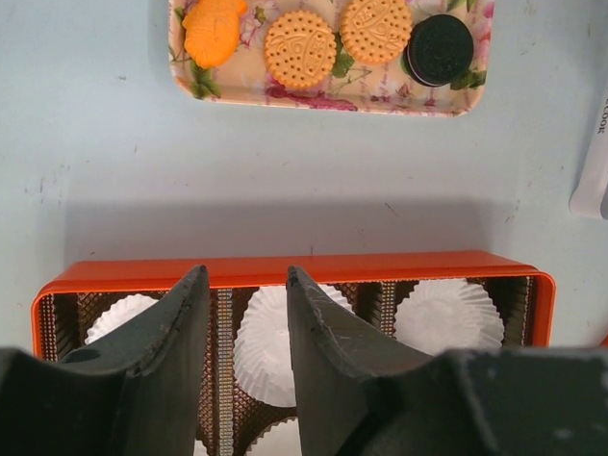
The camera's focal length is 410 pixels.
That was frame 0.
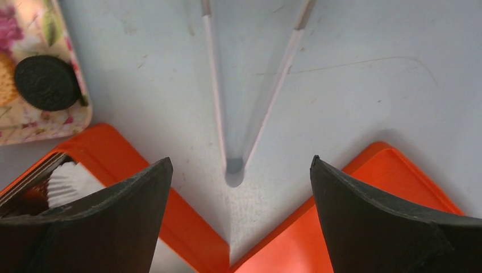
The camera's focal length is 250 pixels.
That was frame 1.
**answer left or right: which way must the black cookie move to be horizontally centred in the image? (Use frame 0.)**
left

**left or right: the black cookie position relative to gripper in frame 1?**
left

